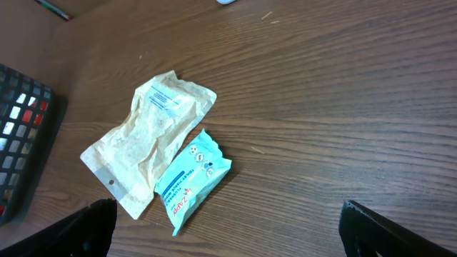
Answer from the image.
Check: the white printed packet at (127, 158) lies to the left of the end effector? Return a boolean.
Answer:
True
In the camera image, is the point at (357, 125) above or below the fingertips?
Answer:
Above
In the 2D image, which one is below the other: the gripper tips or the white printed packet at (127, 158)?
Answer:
The gripper tips
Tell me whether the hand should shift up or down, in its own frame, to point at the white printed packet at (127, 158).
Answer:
Down
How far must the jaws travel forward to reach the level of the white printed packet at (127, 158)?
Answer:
~10.0 in
